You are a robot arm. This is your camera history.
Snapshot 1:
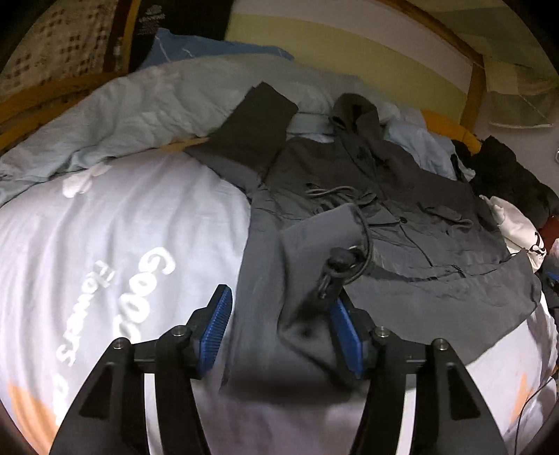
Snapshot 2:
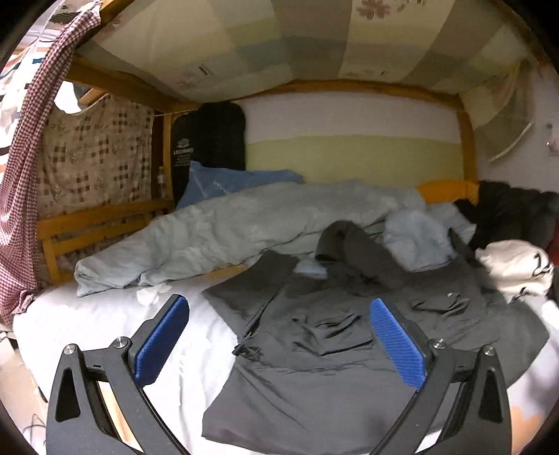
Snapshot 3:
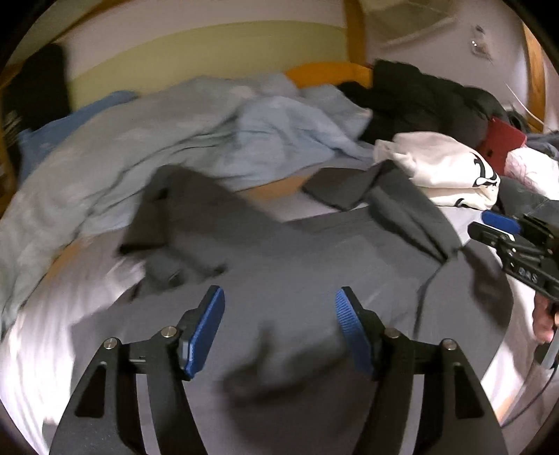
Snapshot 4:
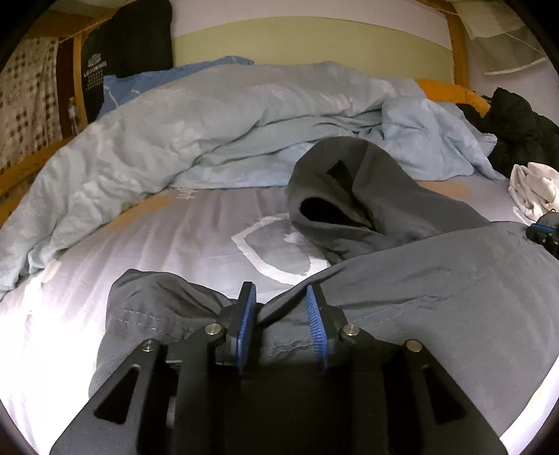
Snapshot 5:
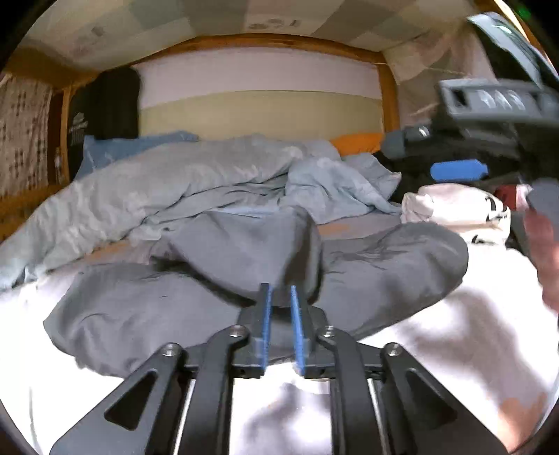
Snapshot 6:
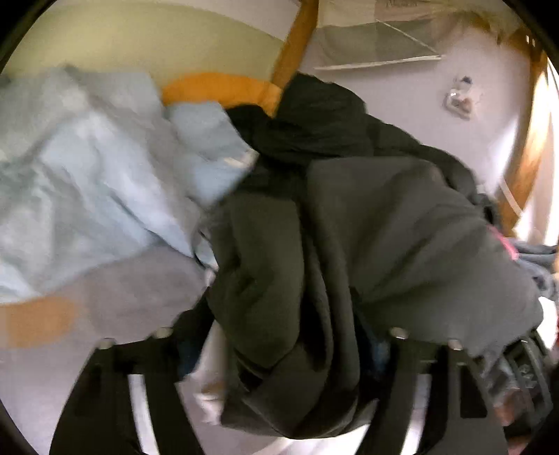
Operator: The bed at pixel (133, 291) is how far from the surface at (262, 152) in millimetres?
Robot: approx 311 millimetres
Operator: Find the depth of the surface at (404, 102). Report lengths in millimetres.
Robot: Its depth is about 541 millimetres.
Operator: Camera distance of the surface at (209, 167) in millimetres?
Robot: It's roughly 345 millimetres from the lens.
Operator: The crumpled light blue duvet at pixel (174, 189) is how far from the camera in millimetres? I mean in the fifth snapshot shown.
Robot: Approximately 593 millimetres.
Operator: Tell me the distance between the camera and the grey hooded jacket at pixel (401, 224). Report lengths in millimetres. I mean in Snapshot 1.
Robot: Around 306 millimetres.
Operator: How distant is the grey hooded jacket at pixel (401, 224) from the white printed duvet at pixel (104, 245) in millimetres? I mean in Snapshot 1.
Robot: The distance is about 401 millimetres.
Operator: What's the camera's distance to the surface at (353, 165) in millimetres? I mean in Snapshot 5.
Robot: The surface at (353, 165) sits about 865 millimetres away.
